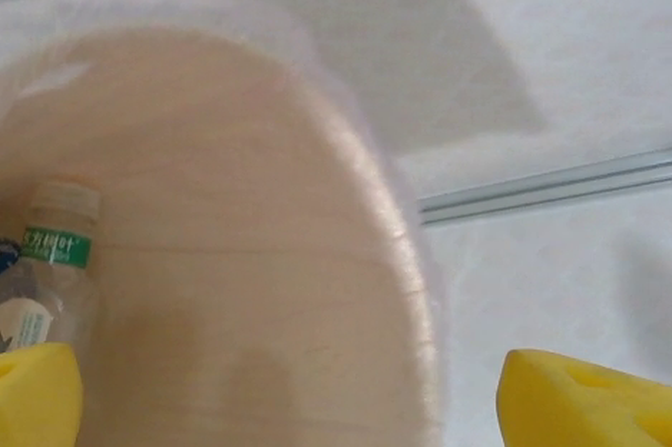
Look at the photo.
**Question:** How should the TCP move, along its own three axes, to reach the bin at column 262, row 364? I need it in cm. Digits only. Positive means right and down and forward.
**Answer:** (-1.8, 18.6, 18.3)

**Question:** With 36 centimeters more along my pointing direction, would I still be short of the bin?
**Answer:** No.

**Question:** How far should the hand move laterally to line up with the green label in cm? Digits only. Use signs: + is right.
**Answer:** -14.5

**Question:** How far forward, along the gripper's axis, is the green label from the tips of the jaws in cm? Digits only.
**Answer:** 20.3

